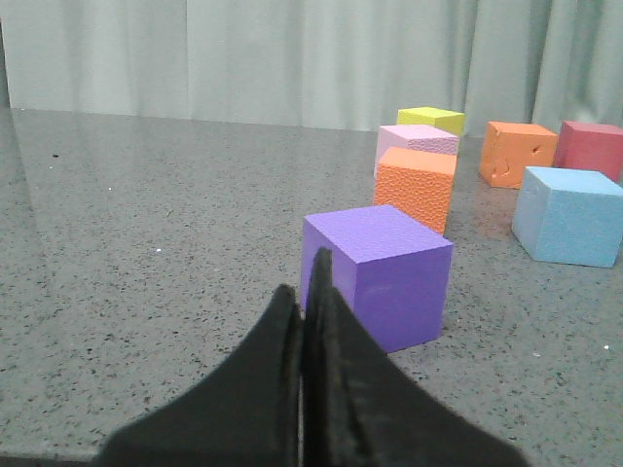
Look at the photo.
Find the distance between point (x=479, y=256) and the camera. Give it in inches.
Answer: 14.5
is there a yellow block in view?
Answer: Yes, there's a yellow block near the back.
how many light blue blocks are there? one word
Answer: One
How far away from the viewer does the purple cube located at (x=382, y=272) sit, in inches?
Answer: 9.1
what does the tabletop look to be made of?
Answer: Grey speckled stone or laminate
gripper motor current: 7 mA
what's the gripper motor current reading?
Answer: The gripper motor current is 7 mA.
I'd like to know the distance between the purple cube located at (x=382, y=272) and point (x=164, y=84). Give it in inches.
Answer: 24.8
